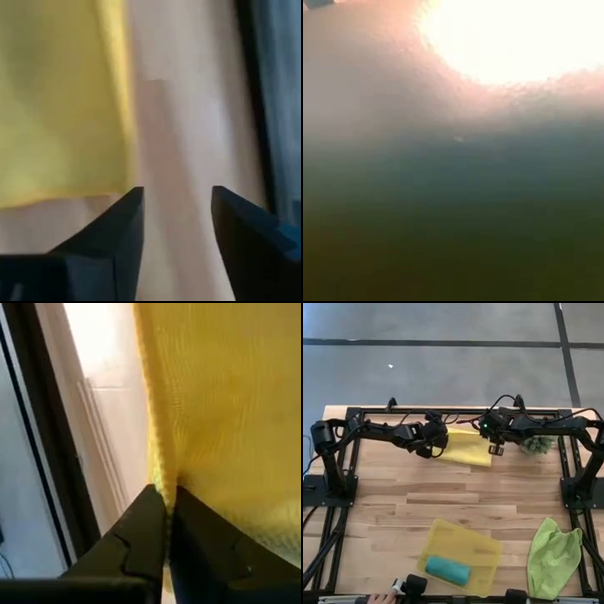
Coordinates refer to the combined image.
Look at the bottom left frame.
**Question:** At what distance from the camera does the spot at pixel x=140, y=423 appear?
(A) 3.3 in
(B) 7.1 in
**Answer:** (B)

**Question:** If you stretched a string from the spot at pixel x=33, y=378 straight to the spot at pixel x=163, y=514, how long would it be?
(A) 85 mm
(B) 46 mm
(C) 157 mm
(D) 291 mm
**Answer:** (C)

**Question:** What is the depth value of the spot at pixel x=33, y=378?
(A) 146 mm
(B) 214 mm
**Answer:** (B)

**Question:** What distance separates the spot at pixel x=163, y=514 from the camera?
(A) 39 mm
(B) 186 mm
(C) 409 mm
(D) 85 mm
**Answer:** (D)

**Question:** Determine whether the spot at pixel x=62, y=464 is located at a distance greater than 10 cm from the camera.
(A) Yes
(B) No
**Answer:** (A)

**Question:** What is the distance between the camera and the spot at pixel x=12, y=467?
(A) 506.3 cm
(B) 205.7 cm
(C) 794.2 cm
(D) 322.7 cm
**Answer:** (B)

